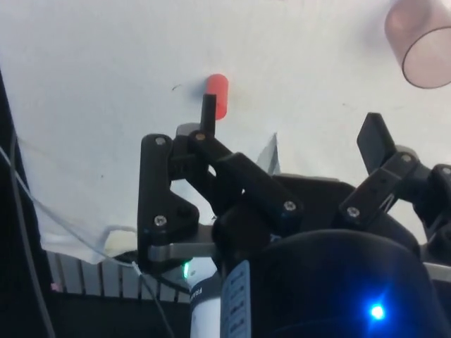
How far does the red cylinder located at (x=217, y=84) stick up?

approximately 63 mm

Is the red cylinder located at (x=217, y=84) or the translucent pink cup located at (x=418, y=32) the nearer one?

the translucent pink cup

